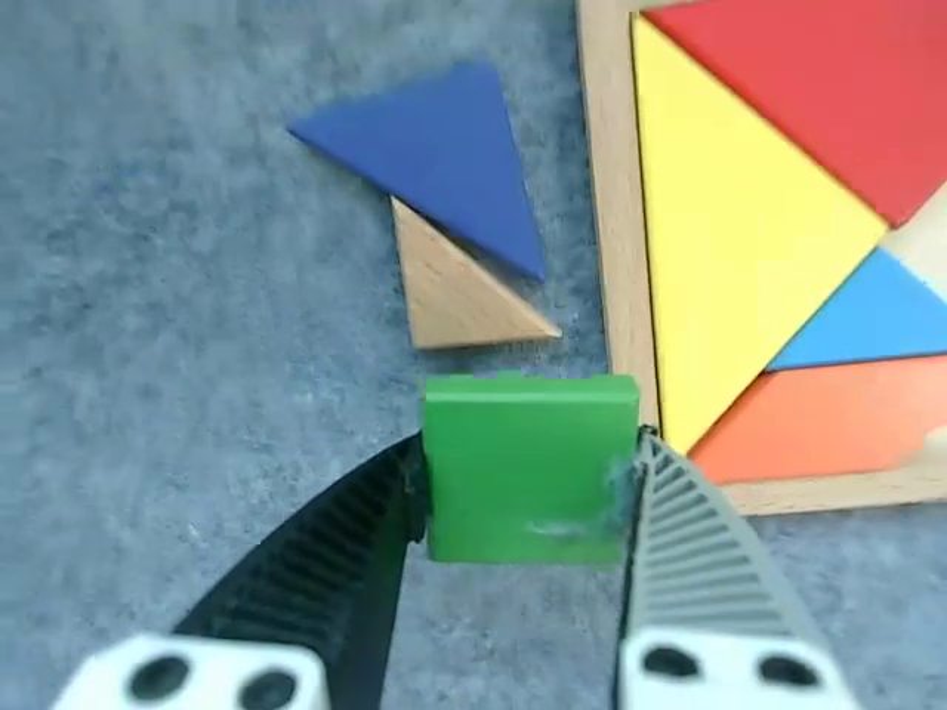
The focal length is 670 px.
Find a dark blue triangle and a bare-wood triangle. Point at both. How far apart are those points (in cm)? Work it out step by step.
Dark blue triangle: pixel (429, 156), depth: about 14.2 cm
Bare-wood triangle: pixel (452, 298), depth: about 14.9 cm
Gap in the image plane: about 3.0 cm
Depth gap = 14.9 - 14.2 = 0.7 cm
Distance = sqrt(gap in the image plane^2 + depth gap^2) = sqrt(3.0^2 + 0.7^2) = 3.1 cm
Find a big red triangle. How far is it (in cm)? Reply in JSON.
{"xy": [799, 76], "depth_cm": 13.4}
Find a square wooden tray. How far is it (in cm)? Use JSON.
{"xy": [605, 224], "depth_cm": 14.3}
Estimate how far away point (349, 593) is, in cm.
8.9
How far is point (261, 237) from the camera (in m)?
0.16
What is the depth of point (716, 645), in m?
0.08
